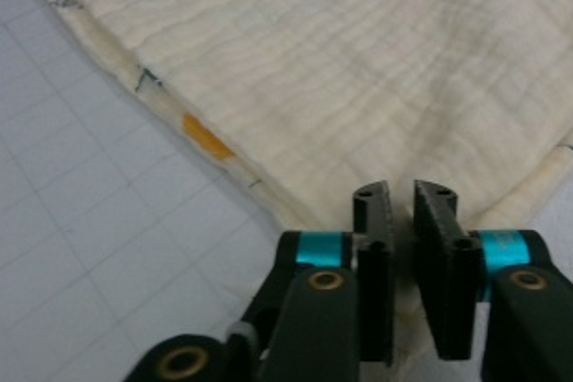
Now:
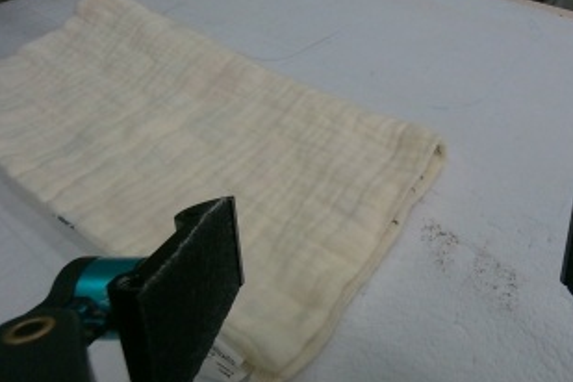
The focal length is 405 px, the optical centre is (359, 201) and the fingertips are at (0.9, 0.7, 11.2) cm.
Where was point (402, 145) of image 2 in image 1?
out of view
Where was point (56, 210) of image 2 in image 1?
[142, 61]
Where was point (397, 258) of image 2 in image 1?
out of view
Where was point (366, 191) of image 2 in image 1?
[539, 82]
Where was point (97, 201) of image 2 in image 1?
[189, 55]
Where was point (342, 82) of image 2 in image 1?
out of view
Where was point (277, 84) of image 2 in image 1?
out of view
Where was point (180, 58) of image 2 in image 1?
out of view
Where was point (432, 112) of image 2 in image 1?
out of view
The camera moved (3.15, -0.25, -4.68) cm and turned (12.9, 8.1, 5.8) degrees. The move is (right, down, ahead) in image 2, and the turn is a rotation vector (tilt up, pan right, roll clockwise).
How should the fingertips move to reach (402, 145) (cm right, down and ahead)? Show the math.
Same point in image 1: out of view, so can't triangulate
Depth ≈ 22.0 cm
Right of the camera = (x − centre x) × depth / focal length = (402 − 359) × 22.0 / 405 = 2.3 cm
Down from the camera = (y − centre y) × depth / focal length = (145 − 201) × 22.0 / 405 = -3.0 cm
Offset = (right, down, depth) − fingertips = (2.3, -3.0, 22.0) − (0.9, 0.7, 11.2) = (1.4, -3.7, 10.8) cm
Would the fingertips close on that exact spot? no
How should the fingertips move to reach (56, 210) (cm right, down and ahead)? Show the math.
Same point in image 1: (142, 61)
Lens distortion: too large to triangulate
Depth ≈ 18.7 cm
Right of the camera ≈ -14.2 cm
Down from the camera ≈ 0.4 cm
Offset = (right, down, depth) − fingertips = (-14.2, 0.4, 18.7) − (0.9, 0.7, 11.2) = (-15.1, -0.3, 7.5) cm
Would the fingertips close on that exact spot? no
